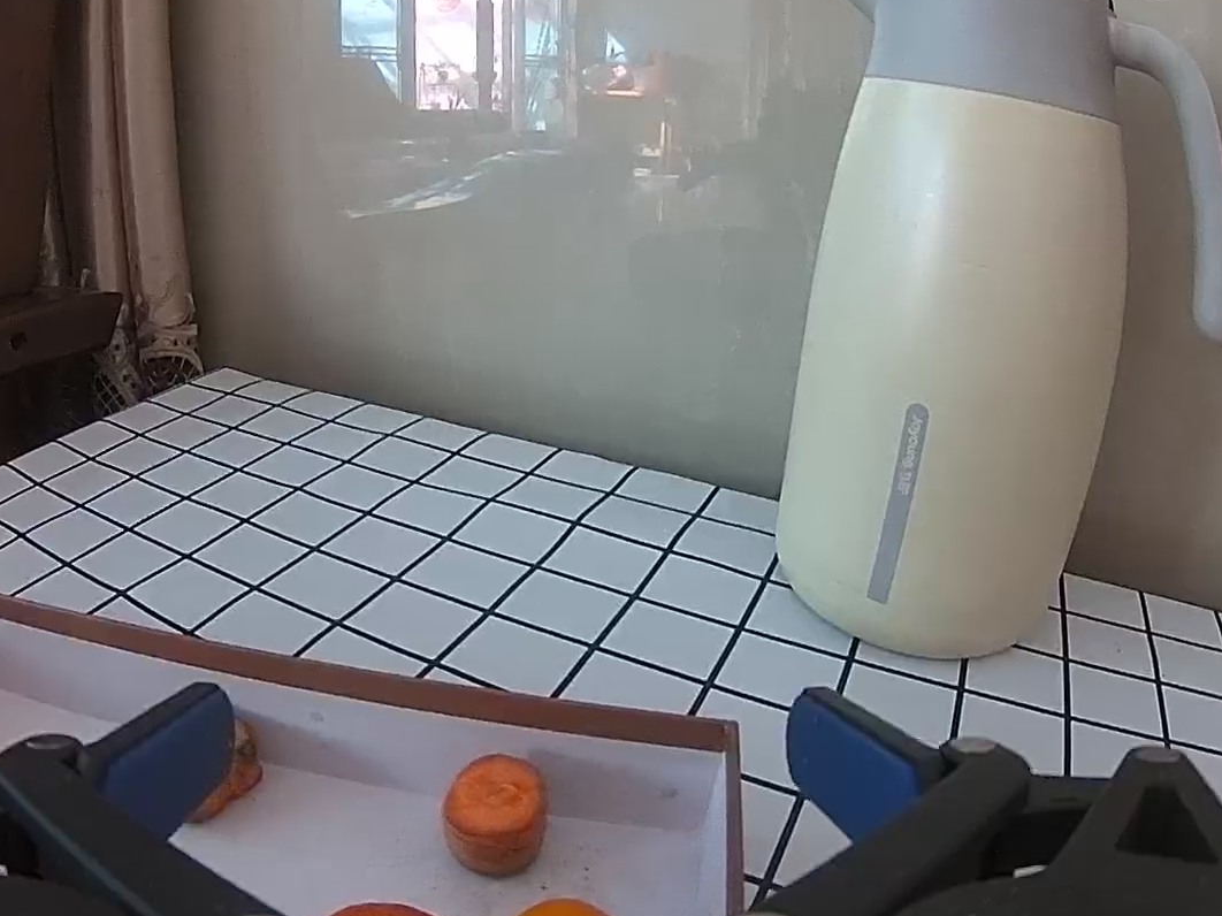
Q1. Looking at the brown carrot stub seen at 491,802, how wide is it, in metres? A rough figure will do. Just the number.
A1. 0.03

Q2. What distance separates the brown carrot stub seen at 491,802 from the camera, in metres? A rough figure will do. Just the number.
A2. 0.22

